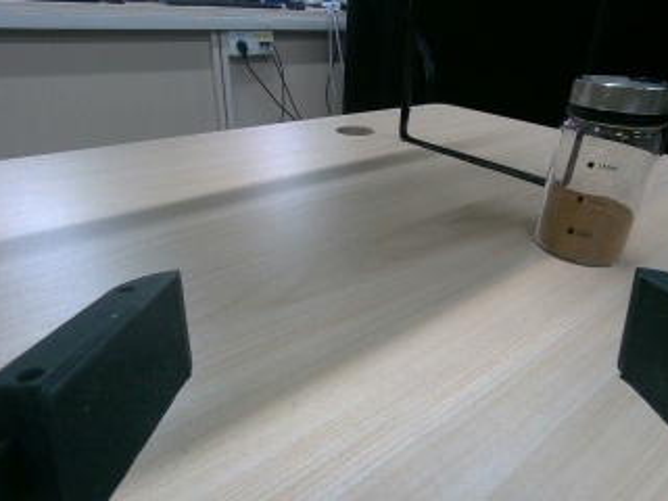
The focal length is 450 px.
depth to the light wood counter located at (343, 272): 26.8 cm
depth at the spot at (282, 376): 19.3 cm
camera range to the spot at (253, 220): 33.3 cm
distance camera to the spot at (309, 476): 15.2 cm
